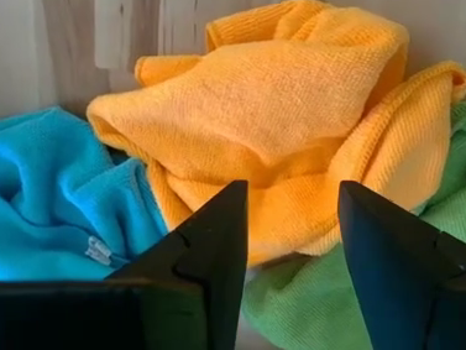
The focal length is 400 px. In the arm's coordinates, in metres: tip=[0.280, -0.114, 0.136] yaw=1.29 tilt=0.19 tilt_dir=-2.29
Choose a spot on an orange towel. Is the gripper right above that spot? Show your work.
Orange towel: pixel (272, 103)
Where the gripper would land: (317, 119)
Gap right in the picture ~ -0.022 m
Gap up in the picture ~ 0.008 m
Picture right, in the arm's axes = (cos(yaw), sin(yaw)) = (cos(1.29), sin(1.29)) = (0.277, 0.961)
Picture up, in the arm's axes = (-sin(yaw), cos(yaw)) = (-0.961, 0.277)
Move = gap right * picture right + gap up * picture up = -0.022 * (0.277, 0.961) + 0.008 * (-0.961, 0.277) = (-0.014, -0.019) m
New position = tip + move = (0.280, -0.114) + (-0.014, -0.019) = (0.266, -0.133) m
Distance to move = sqrt((-0.014)**2 + (-0.019)**2) = 0.024 m
Lined up (within 0.02 m)? 0.024 >= 0.02, so no
